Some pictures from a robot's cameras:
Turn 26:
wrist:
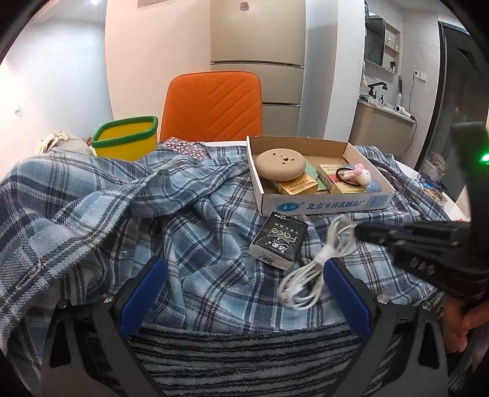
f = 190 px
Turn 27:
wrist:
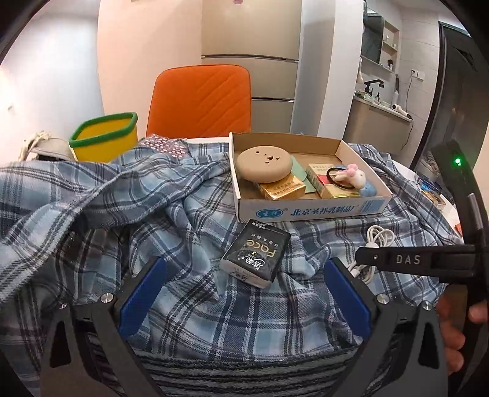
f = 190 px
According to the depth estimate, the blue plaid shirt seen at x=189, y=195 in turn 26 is 8.7 in from the camera.
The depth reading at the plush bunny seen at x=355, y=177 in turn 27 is 9.3 in.
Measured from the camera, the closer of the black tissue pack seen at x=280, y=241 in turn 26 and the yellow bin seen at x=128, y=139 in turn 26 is the black tissue pack.
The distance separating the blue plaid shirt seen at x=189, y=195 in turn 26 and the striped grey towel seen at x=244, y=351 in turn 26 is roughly 7.0 in.
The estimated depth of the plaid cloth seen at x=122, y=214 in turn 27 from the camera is 5.8 in.
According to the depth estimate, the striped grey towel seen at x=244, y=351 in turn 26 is 4.1 in from the camera.
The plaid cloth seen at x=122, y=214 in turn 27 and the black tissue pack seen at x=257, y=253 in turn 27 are 5.0 in apart.
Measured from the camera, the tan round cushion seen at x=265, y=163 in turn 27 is 9.9 in away.
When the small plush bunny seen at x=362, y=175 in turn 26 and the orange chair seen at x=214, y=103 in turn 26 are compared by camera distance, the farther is the orange chair.
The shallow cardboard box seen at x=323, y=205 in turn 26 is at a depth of 9.5 in.
